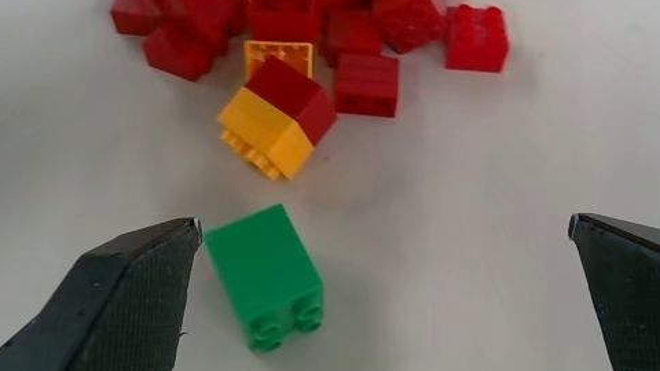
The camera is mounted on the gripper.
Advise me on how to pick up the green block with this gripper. Turn the gripper to line up with two opposite flat sides of the green block, then close gently so it doesn't slip.
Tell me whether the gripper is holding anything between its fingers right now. No, nothing is clamped between the gripper's fingers.
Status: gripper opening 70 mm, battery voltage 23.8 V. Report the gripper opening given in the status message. The gripper opening is 70 mm.
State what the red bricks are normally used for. Building toy models
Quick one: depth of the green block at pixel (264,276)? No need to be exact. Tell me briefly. I'd say 7 inches.
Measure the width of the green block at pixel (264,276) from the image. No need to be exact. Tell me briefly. I'd put it at 1 inch.
